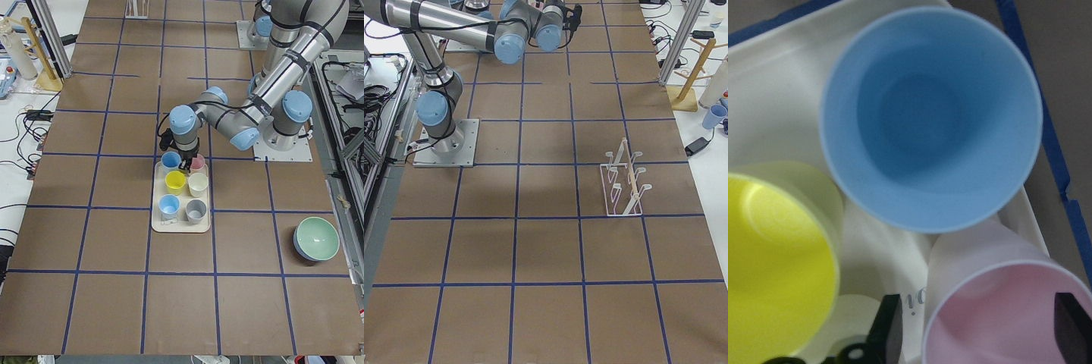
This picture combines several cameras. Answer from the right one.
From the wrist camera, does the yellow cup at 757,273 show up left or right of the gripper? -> Left.
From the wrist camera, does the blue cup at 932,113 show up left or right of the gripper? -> Left.
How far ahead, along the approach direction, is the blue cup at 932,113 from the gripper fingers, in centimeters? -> 4.3 centimeters.
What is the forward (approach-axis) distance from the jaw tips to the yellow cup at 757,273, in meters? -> 0.007 meters.
